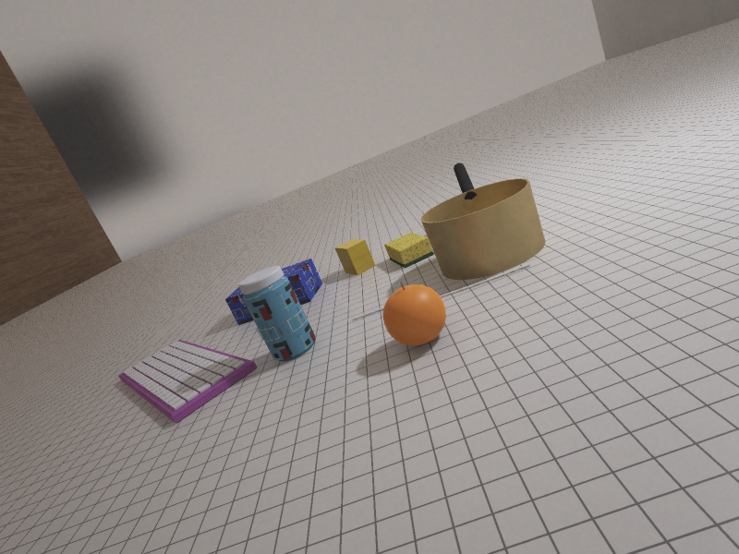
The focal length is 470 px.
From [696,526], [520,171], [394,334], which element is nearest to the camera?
[696,526]

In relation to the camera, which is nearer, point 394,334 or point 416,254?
point 394,334

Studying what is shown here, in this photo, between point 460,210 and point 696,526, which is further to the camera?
point 460,210

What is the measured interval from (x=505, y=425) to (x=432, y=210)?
0.470 m

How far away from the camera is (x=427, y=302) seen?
52.7 cm

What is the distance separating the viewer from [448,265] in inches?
27.86

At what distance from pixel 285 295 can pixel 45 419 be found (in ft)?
1.889

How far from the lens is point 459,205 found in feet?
2.636

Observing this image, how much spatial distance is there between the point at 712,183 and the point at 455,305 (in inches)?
16.24

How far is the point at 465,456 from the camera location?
1.173 feet

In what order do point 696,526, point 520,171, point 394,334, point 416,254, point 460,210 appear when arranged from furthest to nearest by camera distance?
point 520,171, point 416,254, point 460,210, point 394,334, point 696,526

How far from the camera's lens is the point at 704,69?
1679 mm

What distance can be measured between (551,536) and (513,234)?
448 millimetres

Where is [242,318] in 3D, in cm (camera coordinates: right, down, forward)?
(-25.3, 8.2, 93.9)

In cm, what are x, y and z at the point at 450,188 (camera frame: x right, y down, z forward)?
(24.9, -27.2, 145.0)

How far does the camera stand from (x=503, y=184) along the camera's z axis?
0.766 meters

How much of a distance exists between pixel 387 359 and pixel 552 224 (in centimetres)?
39.7

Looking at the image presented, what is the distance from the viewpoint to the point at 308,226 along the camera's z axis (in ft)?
6.266

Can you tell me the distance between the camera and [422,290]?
0.538m

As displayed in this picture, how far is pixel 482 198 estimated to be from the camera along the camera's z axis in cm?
79.6

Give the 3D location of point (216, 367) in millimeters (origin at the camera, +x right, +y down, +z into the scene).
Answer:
(-231, 137, 710)

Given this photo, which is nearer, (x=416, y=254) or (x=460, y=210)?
(x=460, y=210)

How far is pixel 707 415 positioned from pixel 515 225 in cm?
38.4
